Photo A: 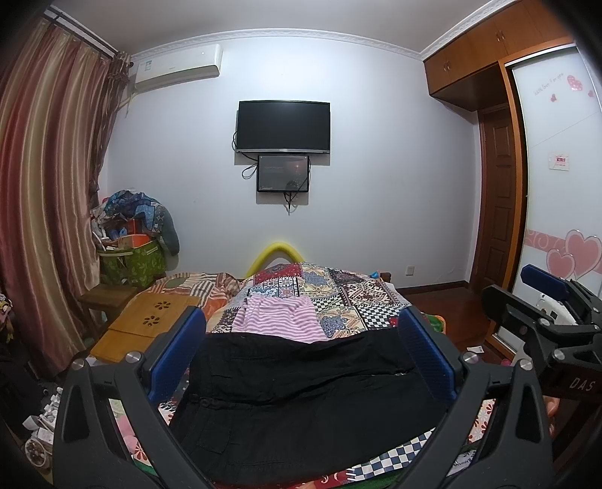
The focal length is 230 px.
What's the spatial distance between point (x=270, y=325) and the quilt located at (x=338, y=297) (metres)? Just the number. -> 0.39
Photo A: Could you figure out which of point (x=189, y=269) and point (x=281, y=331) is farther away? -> point (x=189, y=269)
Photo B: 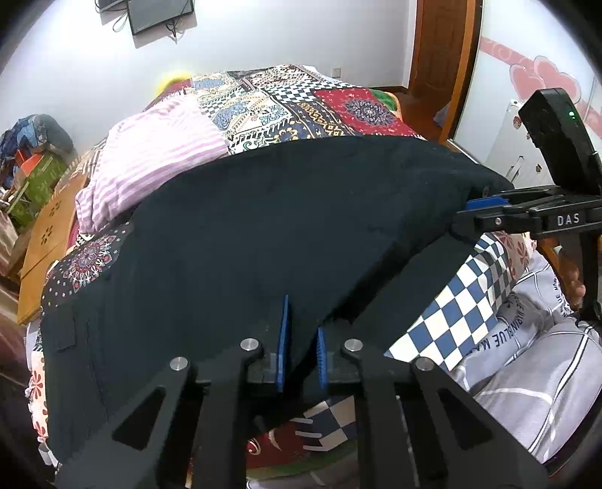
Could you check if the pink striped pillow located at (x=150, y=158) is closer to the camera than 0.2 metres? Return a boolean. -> False
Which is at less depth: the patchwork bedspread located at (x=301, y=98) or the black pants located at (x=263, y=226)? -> black pants
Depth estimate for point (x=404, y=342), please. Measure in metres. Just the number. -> 0.11
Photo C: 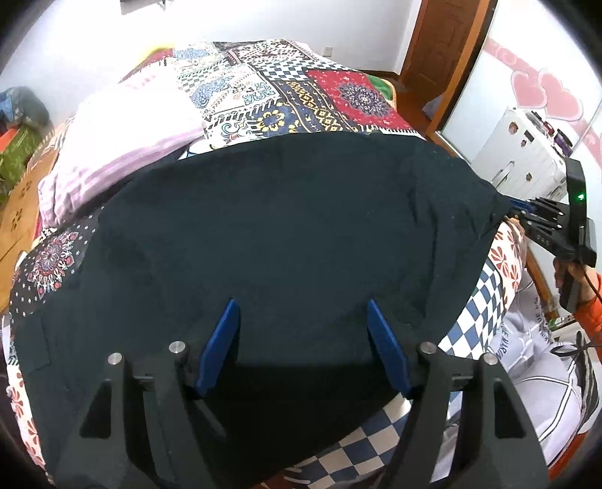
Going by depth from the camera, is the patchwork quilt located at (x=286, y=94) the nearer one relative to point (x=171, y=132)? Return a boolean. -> False
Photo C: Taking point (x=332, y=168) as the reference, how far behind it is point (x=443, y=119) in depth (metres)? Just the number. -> 0.92
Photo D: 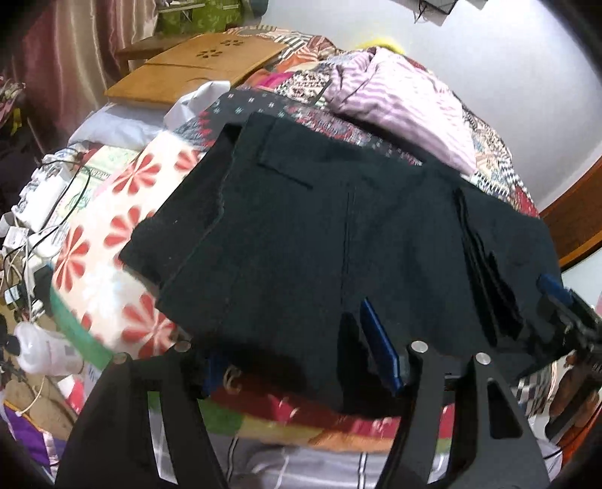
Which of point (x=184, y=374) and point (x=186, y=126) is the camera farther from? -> point (x=186, y=126)
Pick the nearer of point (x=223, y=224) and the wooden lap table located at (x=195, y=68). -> point (x=223, y=224)
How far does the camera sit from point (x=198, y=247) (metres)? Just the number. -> 0.10
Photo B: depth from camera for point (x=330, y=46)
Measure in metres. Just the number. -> 1.33
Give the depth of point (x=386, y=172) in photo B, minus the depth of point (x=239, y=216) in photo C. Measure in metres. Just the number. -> 0.05
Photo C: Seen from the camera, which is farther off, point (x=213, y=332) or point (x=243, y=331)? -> point (x=243, y=331)
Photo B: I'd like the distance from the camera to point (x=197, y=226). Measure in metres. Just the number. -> 0.17
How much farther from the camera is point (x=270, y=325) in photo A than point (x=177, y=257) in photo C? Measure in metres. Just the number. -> 0.48
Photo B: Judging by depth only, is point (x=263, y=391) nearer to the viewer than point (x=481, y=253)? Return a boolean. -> True
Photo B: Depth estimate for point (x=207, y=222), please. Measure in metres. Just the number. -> 0.17
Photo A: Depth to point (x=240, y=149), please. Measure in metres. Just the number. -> 1.63
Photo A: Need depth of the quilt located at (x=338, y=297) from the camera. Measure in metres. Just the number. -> 0.92
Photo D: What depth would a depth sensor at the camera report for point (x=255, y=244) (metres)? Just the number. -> 0.12
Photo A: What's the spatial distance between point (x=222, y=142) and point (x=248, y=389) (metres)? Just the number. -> 1.75
